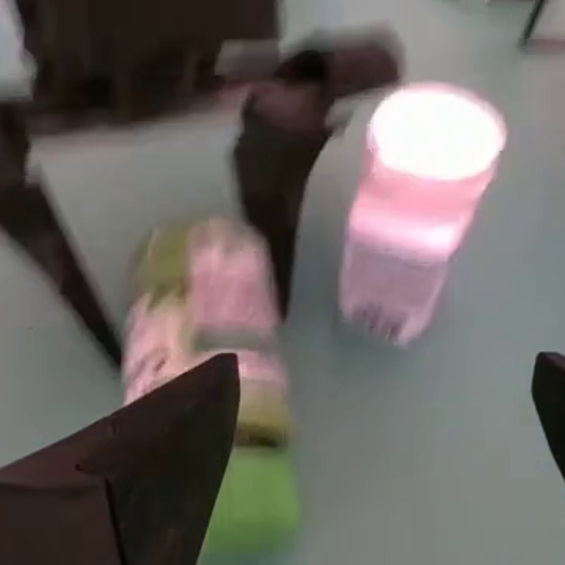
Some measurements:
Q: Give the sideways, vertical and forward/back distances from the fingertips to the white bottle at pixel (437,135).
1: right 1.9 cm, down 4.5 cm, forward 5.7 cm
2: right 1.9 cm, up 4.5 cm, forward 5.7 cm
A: 2
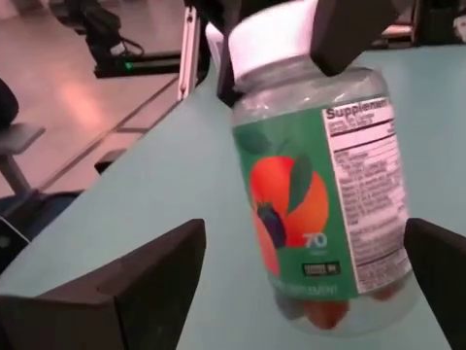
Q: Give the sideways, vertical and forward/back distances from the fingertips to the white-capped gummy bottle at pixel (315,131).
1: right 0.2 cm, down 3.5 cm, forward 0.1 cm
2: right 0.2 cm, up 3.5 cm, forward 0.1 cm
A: 2
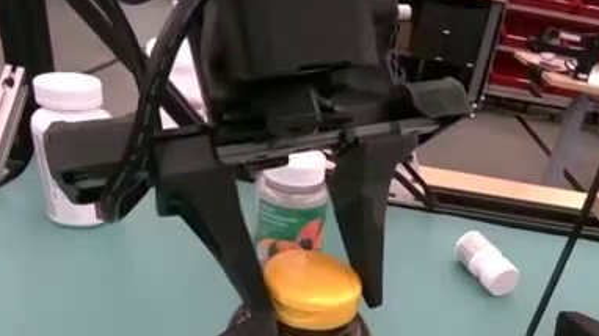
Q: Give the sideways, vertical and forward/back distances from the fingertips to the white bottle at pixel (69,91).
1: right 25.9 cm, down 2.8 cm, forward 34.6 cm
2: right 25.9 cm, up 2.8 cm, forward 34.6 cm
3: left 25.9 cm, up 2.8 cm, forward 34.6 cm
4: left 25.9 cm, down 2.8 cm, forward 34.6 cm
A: 3
